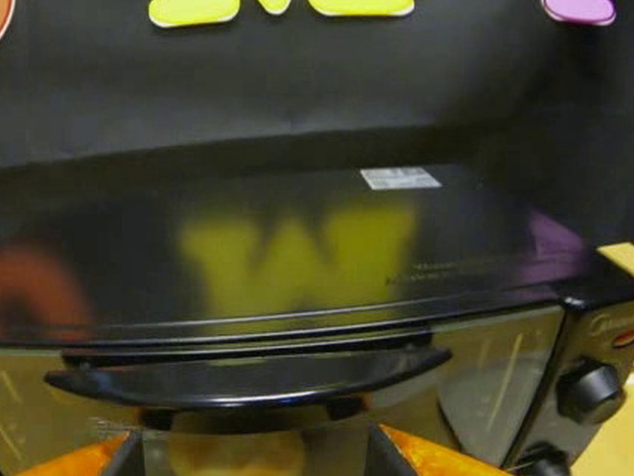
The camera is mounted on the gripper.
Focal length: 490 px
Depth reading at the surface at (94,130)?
49.9 cm.

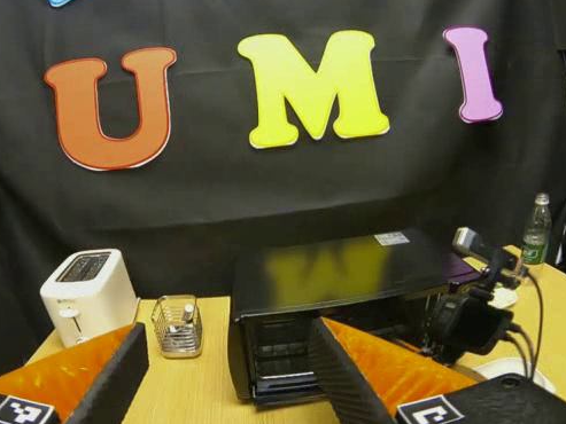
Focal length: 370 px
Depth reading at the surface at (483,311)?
35.8 cm.

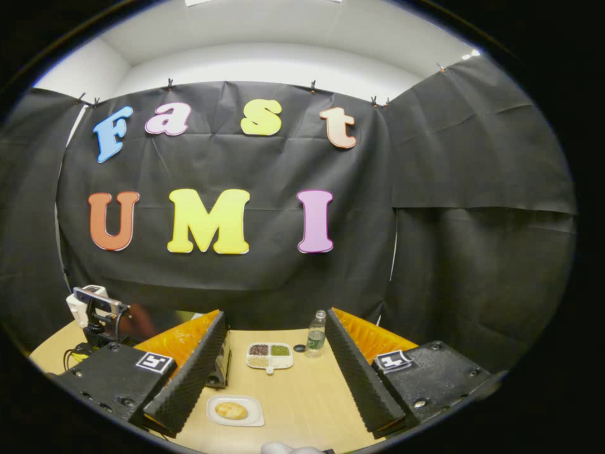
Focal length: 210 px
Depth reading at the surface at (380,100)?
97.7 cm.

